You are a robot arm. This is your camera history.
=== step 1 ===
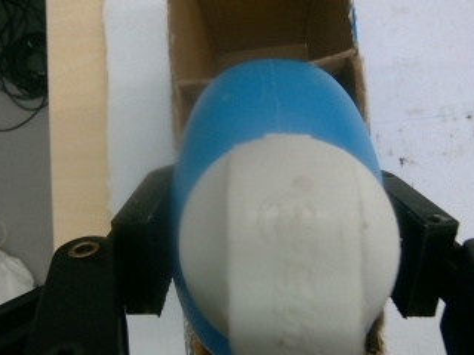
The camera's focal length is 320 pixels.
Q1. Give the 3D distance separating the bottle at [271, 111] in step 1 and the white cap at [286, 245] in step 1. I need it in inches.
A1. 1.2 in

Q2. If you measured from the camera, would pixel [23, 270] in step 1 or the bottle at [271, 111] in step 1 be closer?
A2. the bottle at [271, 111] in step 1

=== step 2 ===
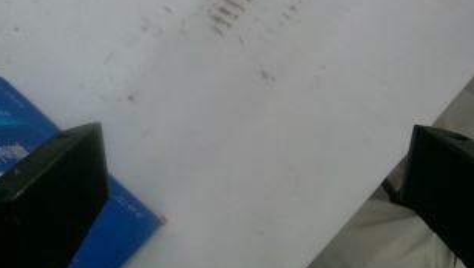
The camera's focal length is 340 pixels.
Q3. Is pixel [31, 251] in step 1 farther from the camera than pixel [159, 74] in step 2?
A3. yes

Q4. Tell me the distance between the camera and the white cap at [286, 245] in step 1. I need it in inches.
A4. 2.1 in

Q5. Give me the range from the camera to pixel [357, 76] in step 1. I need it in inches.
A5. 6.4 in

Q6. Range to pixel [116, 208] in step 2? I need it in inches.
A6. 12.2 in

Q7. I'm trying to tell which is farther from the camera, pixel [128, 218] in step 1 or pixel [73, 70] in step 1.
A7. pixel [73, 70] in step 1

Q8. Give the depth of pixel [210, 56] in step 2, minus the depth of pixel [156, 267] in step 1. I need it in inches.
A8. 10.8 in

